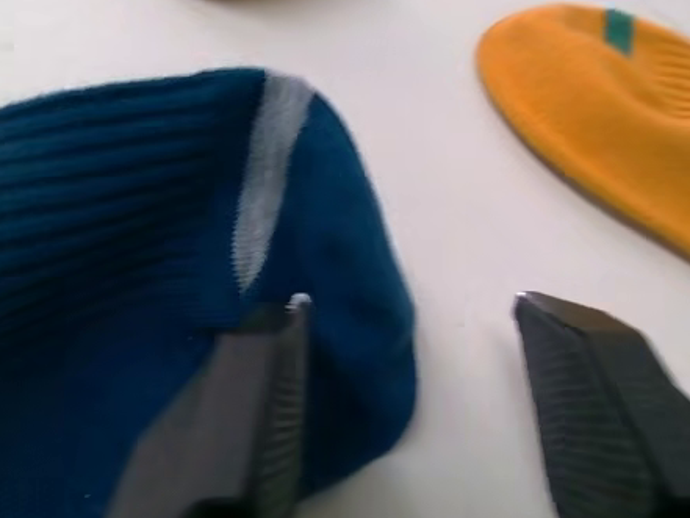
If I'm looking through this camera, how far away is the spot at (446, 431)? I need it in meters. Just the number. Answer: 0.109
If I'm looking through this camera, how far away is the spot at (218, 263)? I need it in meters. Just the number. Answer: 0.102
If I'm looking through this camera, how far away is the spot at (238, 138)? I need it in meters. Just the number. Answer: 0.102
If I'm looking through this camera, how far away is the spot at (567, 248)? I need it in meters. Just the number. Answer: 0.139
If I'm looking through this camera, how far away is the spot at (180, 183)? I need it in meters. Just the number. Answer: 0.098
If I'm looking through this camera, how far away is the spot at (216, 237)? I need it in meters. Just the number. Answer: 0.103
